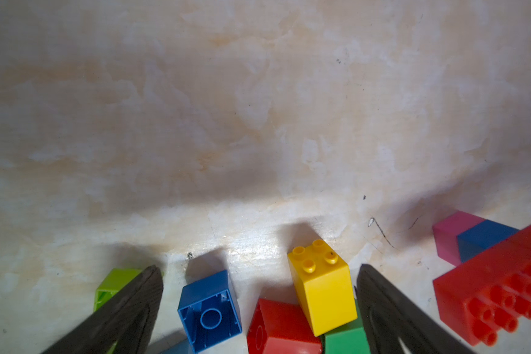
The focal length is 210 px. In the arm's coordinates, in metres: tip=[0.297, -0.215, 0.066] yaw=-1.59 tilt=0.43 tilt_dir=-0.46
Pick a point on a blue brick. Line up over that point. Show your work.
Blue brick: at (489, 233)
Going straight down, the gripper lands at: (241, 231)
Offset right in the picture ~ 0.185 m
Offset up in the picture ~ -0.005 m
Picture right, in the arm's axes = (cos(yaw), sin(yaw)) = (cos(-1.59), sin(-1.59)) = (-0.019, -1.000)
Picture up, in the arm's axes = (-sin(yaw), cos(yaw)) = (1.000, -0.019)
Move = offset right * picture right + offset up * picture up = 0.185 * (-0.019, -1.000) + (-0.005) * (1.000, -0.019) = (-0.009, -0.185) m
New position = tip + move = (0.297, -0.215) + (-0.009, -0.185) = (0.288, -0.400) m
Length of the move = sqrt((-0.009)**2 + (-0.185)**2) = 0.185 m
Lined up before moving (within 0.02 m)? 0.185 >= 0.02, so no
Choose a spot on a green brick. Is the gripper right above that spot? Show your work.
Green brick: at (344, 340)
Going straight down, the gripper lands at: (241, 231)
Offset right in the picture ~ 0.064 m
Offset up in the picture ~ -0.064 m
Picture right, in the arm's axes = (cos(yaw), sin(yaw)) = (cos(-1.59), sin(-1.59)) = (-0.019, -1.000)
Picture up, in the arm's axes = (-sin(yaw), cos(yaw)) = (1.000, -0.019)
Move = offset right * picture right + offset up * picture up = 0.064 * (-0.019, -1.000) + (-0.064) * (1.000, -0.019) = (-0.065, -0.063) m
New position = tip + move = (0.297, -0.215) + (-0.065, -0.063) = (0.232, -0.278) m
Length of the move = sqrt((-0.065)**2 + (-0.063)**2) = 0.091 m
Lined up (within 0.02 m)? 0.091 >= 0.02, so no
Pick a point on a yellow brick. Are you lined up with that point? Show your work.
Yellow brick: at (319, 271)
Going straight down, the gripper lands at: (241, 231)
Offset right in the picture ~ 0.046 m
Offset up in the picture ~ -0.018 m
Picture right, in the arm's axes = (cos(yaw), sin(yaw)) = (cos(-1.59), sin(-1.59)) = (-0.019, -1.000)
Picture up, in the arm's axes = (-sin(yaw), cos(yaw)) = (1.000, -0.019)
Move = offset right * picture right + offset up * picture up = 0.046 * (-0.019, -1.000) + (-0.018) * (1.000, -0.019) = (-0.019, -0.046) m
New position = tip + move = (0.297, -0.215) + (-0.019, -0.046) = (0.278, -0.261) m
Length of the move = sqrt((-0.019)**2 + (-0.046)**2) = 0.050 m
Lined up (within 0.02 m)? 0.050 >= 0.02, so no
